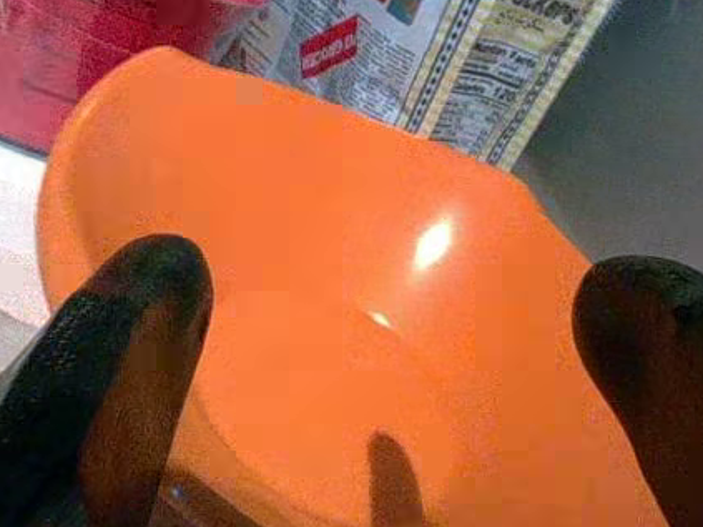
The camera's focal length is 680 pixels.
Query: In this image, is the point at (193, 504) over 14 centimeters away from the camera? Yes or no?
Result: no
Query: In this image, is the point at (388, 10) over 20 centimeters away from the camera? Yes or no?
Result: yes
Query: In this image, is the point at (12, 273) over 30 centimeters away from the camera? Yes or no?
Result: no
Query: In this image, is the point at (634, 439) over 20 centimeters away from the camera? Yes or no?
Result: no
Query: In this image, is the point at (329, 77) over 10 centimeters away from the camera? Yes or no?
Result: yes
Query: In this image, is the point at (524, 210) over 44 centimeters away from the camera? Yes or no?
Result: no
